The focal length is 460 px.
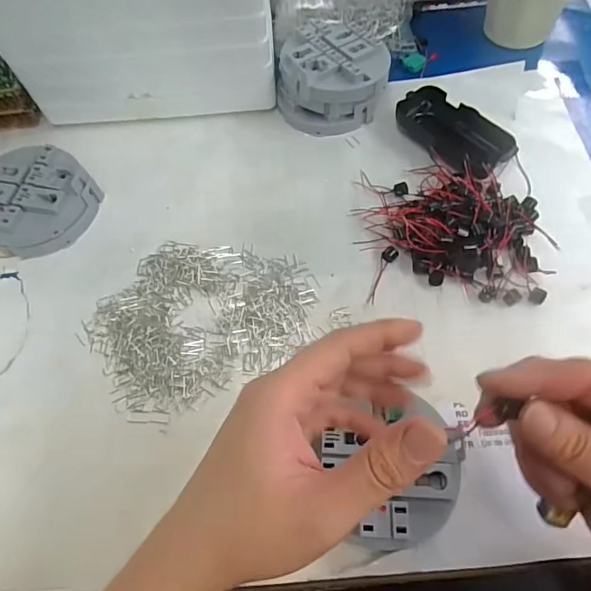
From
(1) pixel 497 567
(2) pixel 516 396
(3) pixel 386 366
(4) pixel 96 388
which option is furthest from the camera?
(4) pixel 96 388

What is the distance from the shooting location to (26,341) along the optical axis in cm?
36.9

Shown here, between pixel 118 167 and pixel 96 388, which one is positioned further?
pixel 118 167

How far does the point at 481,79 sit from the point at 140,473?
1.595 feet

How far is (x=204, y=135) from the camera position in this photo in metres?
0.482

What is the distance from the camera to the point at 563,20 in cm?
52.1

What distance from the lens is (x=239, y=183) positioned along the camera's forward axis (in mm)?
438

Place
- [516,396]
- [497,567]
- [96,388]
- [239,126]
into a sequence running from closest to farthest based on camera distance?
1. [516,396]
2. [497,567]
3. [96,388]
4. [239,126]

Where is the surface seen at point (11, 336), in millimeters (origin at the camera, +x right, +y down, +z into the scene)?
(-236, 34, 379)

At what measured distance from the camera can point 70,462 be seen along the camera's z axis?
0.322m

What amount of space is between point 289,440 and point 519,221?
29.3 cm

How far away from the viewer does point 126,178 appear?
17.53 inches

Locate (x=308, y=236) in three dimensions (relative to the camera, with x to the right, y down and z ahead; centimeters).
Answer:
(1.2, -5.2, 40.4)

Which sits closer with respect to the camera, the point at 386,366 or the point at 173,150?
the point at 386,366

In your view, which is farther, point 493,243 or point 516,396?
point 493,243

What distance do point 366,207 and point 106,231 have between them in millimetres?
237

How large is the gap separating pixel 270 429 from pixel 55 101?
41.9cm

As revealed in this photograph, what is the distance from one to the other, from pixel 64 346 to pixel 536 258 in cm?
38.9

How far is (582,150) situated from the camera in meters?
0.430

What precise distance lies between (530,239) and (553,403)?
21.2cm

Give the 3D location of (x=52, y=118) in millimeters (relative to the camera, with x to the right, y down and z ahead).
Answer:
(-248, -180, 466)

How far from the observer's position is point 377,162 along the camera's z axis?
43.5 cm

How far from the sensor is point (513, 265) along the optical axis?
376mm
